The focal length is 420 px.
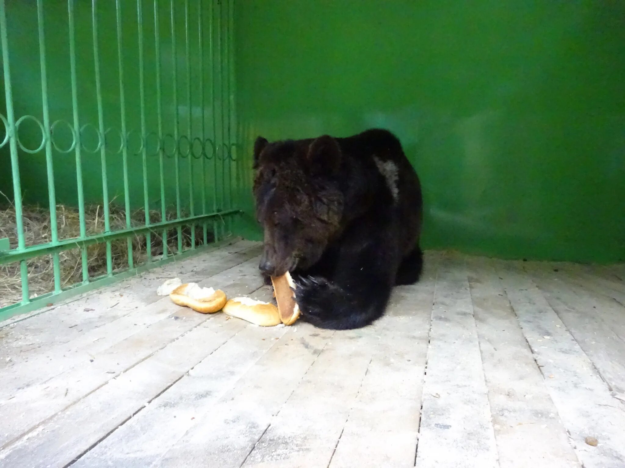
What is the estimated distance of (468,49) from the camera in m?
3.20

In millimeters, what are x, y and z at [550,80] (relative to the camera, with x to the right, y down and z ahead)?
(1764, -1134, 3088)

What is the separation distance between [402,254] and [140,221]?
2040mm

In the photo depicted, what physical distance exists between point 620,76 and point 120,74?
3.36 m

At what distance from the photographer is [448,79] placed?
3262 millimetres

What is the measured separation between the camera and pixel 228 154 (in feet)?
12.0

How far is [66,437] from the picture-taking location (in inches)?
41.3

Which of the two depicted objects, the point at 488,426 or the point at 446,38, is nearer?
the point at 488,426

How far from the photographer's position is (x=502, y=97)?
3.18 m

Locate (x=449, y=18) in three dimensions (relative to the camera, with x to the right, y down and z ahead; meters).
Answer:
(1.05, -1.65, 3.20)

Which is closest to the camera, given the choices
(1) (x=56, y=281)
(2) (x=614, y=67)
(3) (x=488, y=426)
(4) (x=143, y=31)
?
(3) (x=488, y=426)

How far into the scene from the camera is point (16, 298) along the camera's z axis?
210cm

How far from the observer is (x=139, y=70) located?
2.82 m

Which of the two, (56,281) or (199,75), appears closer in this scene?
(56,281)

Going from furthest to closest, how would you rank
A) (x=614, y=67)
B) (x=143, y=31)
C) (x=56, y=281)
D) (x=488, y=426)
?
(x=143, y=31), (x=614, y=67), (x=56, y=281), (x=488, y=426)

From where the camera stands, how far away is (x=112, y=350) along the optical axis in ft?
5.03

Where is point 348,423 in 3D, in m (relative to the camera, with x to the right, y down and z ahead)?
(0.10, 0.52, 1.14)

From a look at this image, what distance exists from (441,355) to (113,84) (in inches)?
138

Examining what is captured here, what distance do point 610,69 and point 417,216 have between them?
181 centimetres

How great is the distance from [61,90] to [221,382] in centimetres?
356

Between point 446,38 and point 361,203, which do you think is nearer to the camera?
point 361,203

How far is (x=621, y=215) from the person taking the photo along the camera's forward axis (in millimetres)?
3068

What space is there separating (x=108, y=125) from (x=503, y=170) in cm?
337
